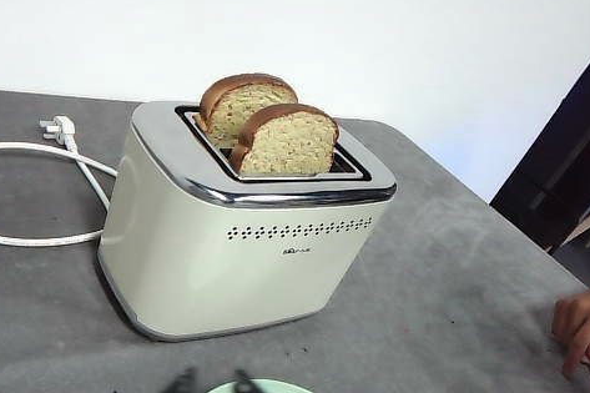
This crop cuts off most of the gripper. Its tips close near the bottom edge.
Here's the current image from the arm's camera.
Along where the gripper points, the separation between its tips and the bread at 290,144 is 37.3 cm.
Measured left/right from the fingertips, the bread at 290,144 sits 6.5 cm to the right.
